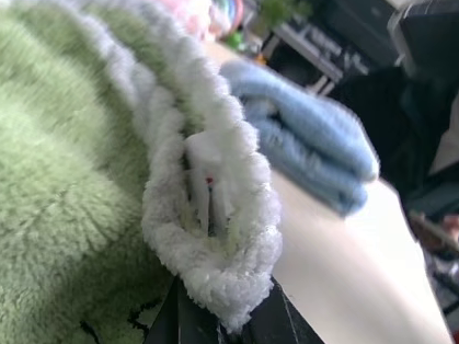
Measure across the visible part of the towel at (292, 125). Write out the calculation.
Actual size ≈ 14.8 cm
Edge pixels: (229, 81), (371, 180)
Size in pixels = √((371 - 229)² + (180 - 81)²) = 173 px
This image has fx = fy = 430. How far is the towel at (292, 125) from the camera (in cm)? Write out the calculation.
Distance = focal length × actual size / size in pixels = 430 × 14.8 / 173 = 36.8 cm
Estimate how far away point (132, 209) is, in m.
0.09
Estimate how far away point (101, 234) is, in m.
0.08
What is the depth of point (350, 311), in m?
0.26
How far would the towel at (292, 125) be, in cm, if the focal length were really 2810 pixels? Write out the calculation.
Distance = focal length × actual size / size in pixels = 2810 × 14.8 / 173 = 240.4 cm
